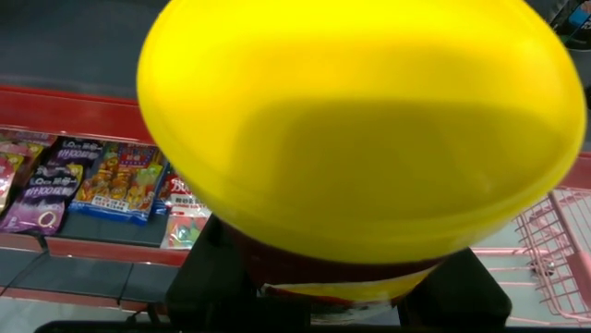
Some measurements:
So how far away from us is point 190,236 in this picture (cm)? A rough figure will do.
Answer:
About 61 centimeters
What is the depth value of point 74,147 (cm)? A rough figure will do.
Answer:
About 70 centimeters
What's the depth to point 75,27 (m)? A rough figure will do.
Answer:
About 0.31 meters
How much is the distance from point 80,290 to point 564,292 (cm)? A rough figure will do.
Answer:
About 114 centimeters
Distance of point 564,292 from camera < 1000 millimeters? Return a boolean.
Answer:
True
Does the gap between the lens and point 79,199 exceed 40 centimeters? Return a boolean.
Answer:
True
